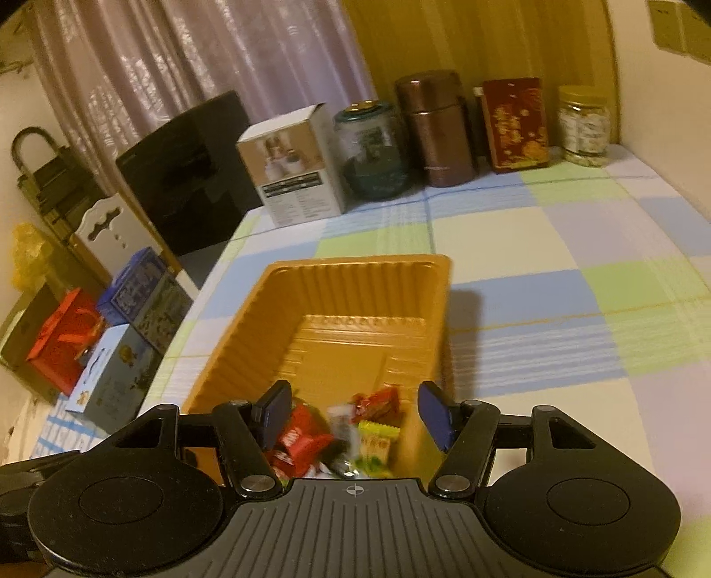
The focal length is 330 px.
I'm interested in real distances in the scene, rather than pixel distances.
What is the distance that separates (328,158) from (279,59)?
41.91 inches

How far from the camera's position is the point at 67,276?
4.418 feet

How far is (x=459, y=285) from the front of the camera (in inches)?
14.14

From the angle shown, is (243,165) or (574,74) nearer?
(574,74)

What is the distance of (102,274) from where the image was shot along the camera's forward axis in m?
1.051

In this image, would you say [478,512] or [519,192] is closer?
[478,512]

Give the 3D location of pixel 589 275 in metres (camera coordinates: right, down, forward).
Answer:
(0.263, -0.036, 0.301)

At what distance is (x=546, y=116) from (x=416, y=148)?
0.282 meters

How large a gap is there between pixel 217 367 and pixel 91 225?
122.7 cm

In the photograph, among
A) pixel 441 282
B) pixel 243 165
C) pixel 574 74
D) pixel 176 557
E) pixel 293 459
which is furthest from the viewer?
pixel 243 165

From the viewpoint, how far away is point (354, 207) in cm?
56.5

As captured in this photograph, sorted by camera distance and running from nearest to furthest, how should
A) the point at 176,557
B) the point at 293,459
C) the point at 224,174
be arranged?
the point at 176,557 < the point at 293,459 < the point at 224,174

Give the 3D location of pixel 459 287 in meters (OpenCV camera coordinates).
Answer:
(0.119, -0.023, 0.358)

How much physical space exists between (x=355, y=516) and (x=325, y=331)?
0.327 m

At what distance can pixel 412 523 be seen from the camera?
46mm

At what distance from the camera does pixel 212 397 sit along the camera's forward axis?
0.286 meters

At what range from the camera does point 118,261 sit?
111.3cm

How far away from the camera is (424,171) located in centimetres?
53.9

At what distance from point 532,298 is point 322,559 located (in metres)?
0.335

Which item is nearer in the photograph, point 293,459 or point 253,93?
point 293,459

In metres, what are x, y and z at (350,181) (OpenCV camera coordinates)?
(-0.004, -0.221, 0.552)

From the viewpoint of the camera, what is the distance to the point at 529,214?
0.405m

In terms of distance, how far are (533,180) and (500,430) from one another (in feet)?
1.695
